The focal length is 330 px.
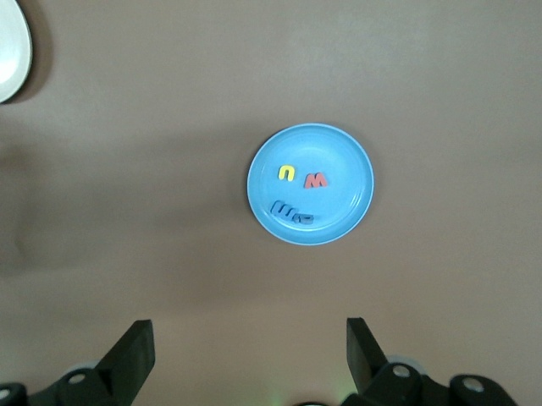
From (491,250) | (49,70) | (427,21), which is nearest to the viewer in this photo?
(427,21)

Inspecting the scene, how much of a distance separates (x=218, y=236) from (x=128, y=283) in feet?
0.654

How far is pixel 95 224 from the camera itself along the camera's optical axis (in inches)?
22.30

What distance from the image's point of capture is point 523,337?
61.9 centimetres

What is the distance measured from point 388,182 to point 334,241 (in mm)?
134

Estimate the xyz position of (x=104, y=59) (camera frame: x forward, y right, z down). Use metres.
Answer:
(0.483, -0.250, -0.215)

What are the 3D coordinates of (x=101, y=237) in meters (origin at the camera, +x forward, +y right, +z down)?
(0.574, -0.302, 0.058)

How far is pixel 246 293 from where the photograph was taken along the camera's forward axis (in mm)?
603

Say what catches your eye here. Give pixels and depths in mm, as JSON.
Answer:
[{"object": "blue plate", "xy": [347, 211], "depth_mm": 538}]

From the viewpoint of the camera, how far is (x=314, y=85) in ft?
1.598

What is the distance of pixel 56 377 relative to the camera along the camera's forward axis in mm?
680

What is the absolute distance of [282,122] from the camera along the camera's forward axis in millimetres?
506

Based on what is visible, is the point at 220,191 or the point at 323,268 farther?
the point at 323,268

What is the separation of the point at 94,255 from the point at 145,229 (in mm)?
113

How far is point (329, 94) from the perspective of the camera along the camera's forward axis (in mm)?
491

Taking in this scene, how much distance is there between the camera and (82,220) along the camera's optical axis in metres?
0.565

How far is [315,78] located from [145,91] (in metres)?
0.258

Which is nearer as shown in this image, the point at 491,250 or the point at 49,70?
the point at 49,70
